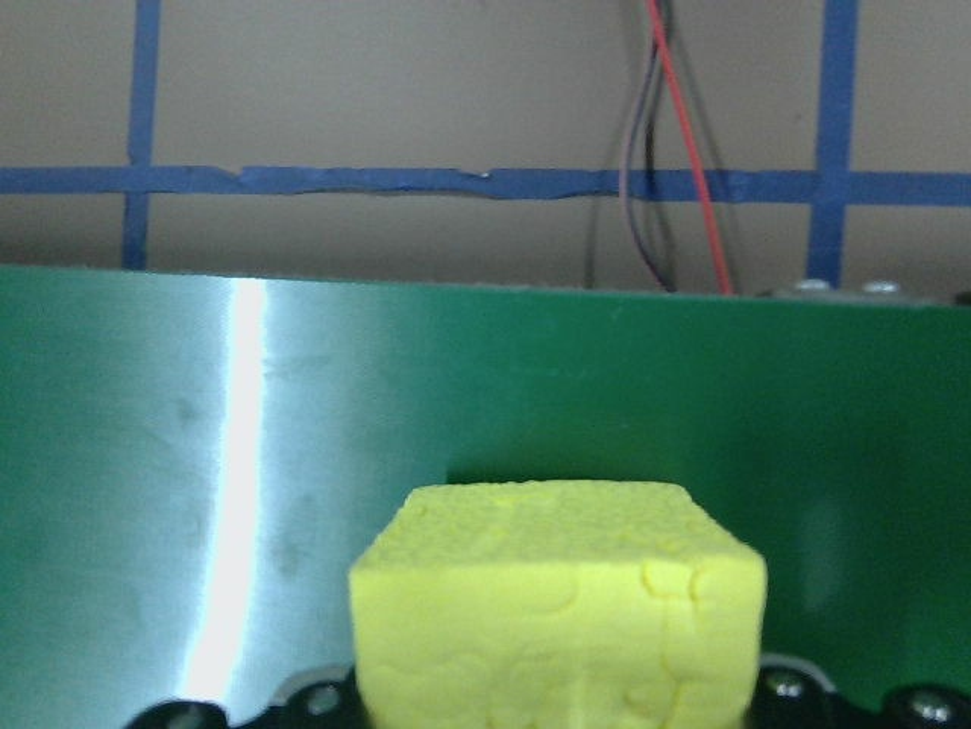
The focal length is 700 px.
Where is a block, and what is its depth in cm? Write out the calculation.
Position in the image: (537, 603)
Endpoints: (351, 605), (763, 605)
Apparent size = 763 - 351 = 412 px
Actual size ≈ 6.2 cm
Distance = focal length × actual size / apparent size = 700 × 6.2 / 412 = 10.5 cm
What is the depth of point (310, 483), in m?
0.17
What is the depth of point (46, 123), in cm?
26.5
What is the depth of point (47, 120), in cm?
26.5
